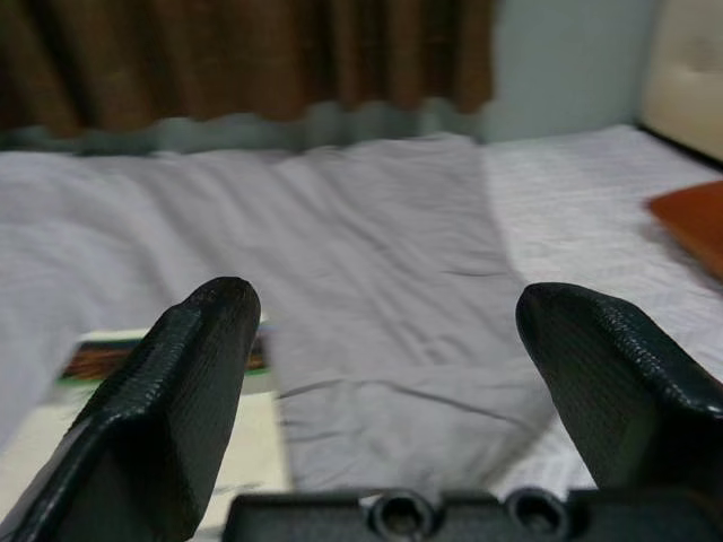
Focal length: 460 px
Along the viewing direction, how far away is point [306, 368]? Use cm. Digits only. 48.4
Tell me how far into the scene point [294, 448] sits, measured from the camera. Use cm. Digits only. 38.4
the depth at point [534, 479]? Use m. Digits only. 0.395
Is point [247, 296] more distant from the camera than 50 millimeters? yes
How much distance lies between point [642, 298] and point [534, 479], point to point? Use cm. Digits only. 32.0
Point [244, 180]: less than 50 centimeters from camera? no
